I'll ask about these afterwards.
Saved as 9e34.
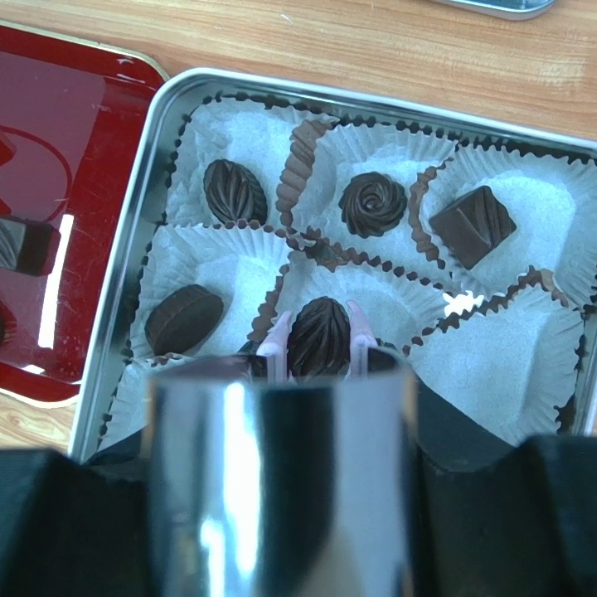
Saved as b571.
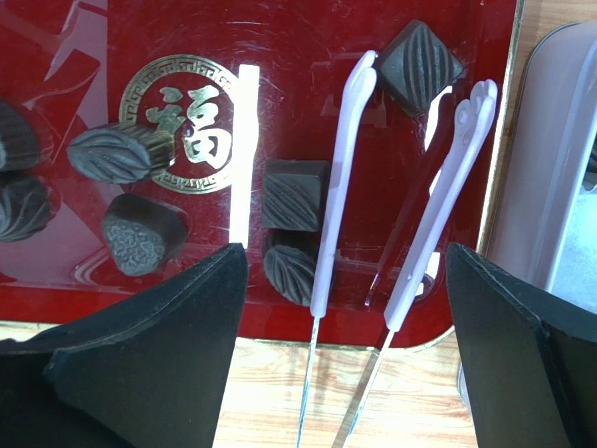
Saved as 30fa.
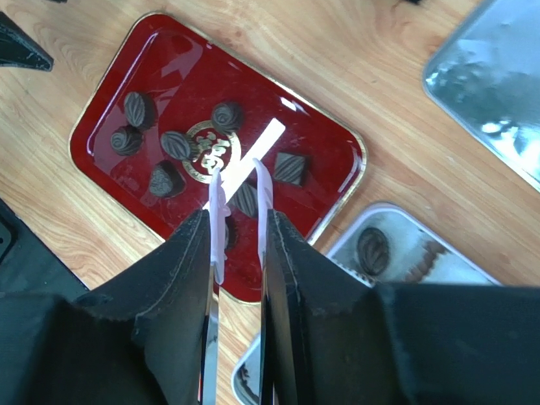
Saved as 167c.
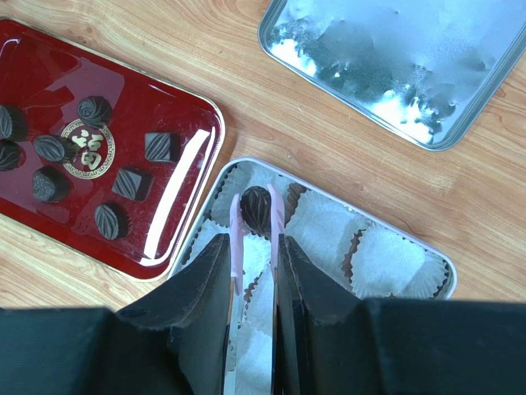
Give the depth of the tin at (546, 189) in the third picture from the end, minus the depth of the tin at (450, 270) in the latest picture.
-4.4 inches
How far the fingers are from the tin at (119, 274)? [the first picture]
About 4.0 inches
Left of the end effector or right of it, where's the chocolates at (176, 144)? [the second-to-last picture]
Left
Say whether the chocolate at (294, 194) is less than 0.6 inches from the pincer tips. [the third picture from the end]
No
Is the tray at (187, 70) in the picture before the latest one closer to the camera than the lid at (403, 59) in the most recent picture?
No
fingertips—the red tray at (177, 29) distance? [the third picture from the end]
About 4.2 inches
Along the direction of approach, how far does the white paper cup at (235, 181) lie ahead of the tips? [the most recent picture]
About 4.6 inches
